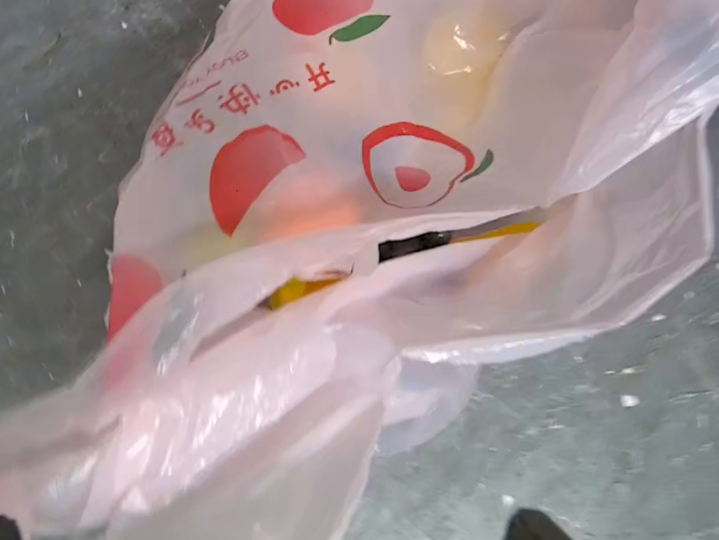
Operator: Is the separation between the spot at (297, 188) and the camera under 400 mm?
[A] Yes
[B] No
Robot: A
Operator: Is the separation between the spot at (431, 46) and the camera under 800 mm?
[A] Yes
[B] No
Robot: A
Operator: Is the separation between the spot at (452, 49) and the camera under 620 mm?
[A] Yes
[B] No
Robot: A
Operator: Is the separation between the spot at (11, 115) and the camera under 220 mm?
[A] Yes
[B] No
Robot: B
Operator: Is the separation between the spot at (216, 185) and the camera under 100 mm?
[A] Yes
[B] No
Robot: B
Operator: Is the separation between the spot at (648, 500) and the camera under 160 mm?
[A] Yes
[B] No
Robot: B
